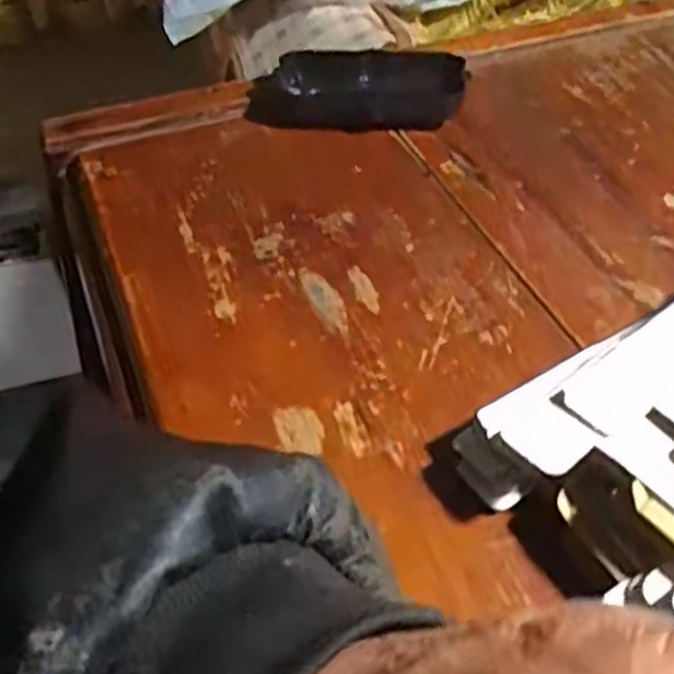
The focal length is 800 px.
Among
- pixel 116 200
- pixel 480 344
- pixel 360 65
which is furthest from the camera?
pixel 360 65

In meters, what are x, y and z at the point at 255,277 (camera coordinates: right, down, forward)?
(-0.039, -0.029, 0.390)

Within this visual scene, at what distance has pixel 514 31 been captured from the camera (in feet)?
1.806

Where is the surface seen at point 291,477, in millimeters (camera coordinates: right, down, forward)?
(-11, 36, 207)

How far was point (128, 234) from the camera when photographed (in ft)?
1.429

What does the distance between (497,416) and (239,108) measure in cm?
27.8

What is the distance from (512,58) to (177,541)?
1.483ft

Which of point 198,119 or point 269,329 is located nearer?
point 269,329

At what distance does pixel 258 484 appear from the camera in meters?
0.198

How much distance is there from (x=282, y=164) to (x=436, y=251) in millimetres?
112

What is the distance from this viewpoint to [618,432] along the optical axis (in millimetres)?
275

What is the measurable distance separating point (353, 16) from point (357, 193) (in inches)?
9.53

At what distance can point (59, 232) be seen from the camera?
1112 millimetres

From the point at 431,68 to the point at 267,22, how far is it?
199 millimetres

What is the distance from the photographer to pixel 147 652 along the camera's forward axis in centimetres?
17.4

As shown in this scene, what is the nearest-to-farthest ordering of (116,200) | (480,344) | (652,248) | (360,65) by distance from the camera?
(480,344) → (652,248) → (116,200) → (360,65)

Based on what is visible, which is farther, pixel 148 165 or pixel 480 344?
pixel 148 165

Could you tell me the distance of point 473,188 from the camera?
441mm

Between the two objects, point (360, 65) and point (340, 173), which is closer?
point (340, 173)

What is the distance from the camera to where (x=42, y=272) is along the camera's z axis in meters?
1.193

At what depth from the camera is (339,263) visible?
1.308ft

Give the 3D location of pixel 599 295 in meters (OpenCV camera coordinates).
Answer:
(0.126, -0.020, 0.375)

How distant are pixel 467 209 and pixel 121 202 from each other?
187 millimetres
